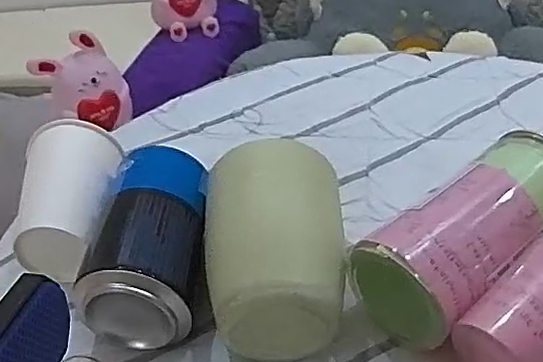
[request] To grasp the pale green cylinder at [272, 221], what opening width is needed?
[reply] Around 6.9 centimetres across.
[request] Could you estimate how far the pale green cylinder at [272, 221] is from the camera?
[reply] About 29.5 centimetres.
